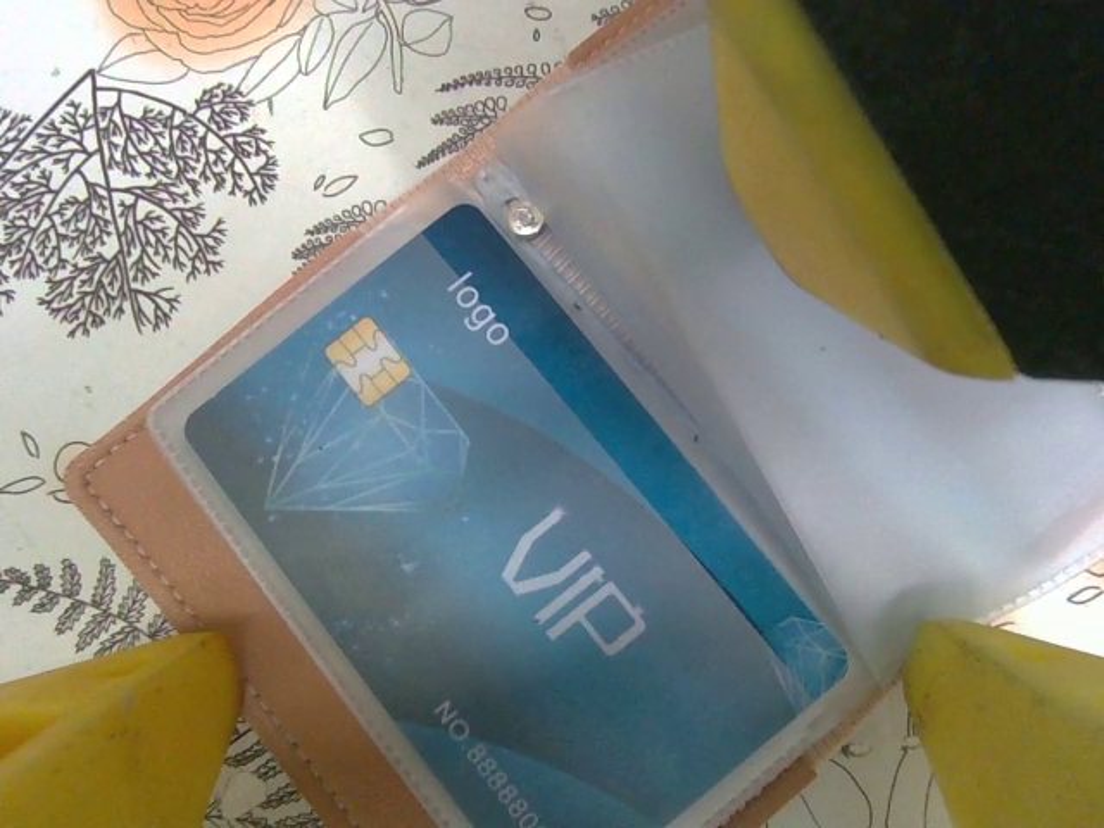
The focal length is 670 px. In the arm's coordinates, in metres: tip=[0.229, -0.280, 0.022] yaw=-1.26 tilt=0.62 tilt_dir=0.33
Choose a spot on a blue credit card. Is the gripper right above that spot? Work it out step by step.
Blue credit card: at (573, 630)
Where the gripper would land: (570, 661)
Gap right in the image ~ 0.001 m
Gap up in the image ~ 0.005 m
Image right, in the arm's axes = (cos(yaw), sin(yaw)) = (cos(-1.26), sin(-1.26)) = (0.306, -0.952)
Image up, in the arm's axes = (-sin(yaw), cos(yaw)) = (0.952, 0.306)
Move = gap right * image right + gap up * image up = 0.001 * (0.306, -0.952) + 0.005 * (0.952, 0.306) = (0.005, 0.001) m
New position = tip + move = (0.229, -0.280) + (0.005, 0.001) = (0.234, -0.279) m
Length of the move = sqrt(0.005**2 + 0.001**2) = 0.005 m
Lined up (within 0.02 m)? 0.005 < 0.02, so yes
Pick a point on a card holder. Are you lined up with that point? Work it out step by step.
Card holder: at (894, 482)
Where the gripper would land: (570, 661)
Gap right in the image ~ 0.048 m
Gap up in the image ~ 0.025 m
Image right, in the arm's axes = (cos(yaw), sin(yaw)) = (cos(-1.26), sin(-1.26)) = (0.306, -0.952)
Image up, in the arm's axes = (-sin(yaw), cos(yaw)) = (0.952, 0.306)
Move = gap right * image right + gap up * image up = 0.048 * (0.306, -0.952) + 0.025 * (0.952, 0.306) = (0.038, -0.038) m
New position = tip + move = (0.229, -0.280) + (0.038, -0.038) = (0.267, -0.318) m
Length of the move = sqrt(0.038**2 + (-0.038)**2) = 0.054 m
Lined up (within 0.02 m)? 0.054 >= 0.02, so no
